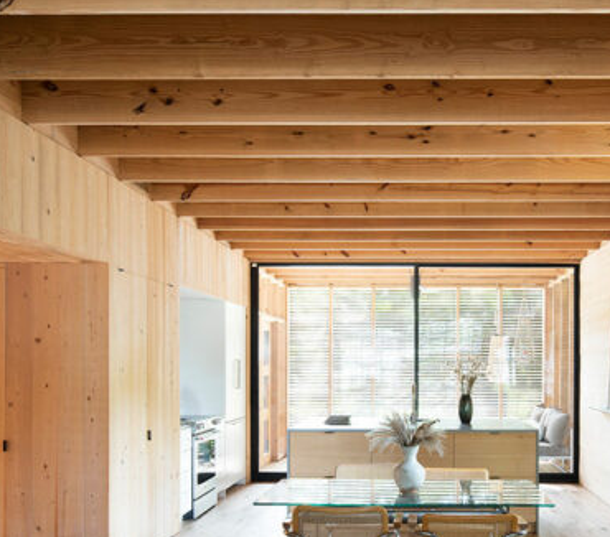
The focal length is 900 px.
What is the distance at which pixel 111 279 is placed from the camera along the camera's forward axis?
606cm

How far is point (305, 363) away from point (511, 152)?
623 centimetres

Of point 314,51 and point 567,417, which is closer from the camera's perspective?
point 314,51

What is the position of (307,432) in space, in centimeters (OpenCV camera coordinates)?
(4, 133, 746)

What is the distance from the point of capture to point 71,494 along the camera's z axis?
19.8ft

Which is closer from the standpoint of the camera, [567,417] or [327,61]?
[327,61]

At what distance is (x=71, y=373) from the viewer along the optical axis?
602cm

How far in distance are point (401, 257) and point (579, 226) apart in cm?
232

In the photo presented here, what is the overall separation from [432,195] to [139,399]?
101 inches

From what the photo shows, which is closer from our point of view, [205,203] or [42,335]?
[42,335]

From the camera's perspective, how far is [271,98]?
4.44 metres

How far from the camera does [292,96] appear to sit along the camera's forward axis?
14.5 feet

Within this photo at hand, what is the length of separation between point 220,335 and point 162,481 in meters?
2.13

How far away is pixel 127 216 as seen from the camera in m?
6.43

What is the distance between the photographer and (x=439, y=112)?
14.2 feet

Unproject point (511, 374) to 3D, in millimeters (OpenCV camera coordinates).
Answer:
(2459, 1264, 10549)

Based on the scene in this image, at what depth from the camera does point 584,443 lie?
9.82 m

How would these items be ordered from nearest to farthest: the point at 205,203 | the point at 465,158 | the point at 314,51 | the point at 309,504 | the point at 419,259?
the point at 314,51
the point at 309,504
the point at 465,158
the point at 205,203
the point at 419,259

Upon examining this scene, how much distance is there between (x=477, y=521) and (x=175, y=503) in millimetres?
3599

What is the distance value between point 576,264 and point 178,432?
198 inches

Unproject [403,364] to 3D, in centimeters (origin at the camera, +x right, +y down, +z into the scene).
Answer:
(115, 112, 1047)

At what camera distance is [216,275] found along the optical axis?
347 inches

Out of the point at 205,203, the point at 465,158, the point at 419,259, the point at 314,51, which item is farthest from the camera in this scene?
the point at 419,259
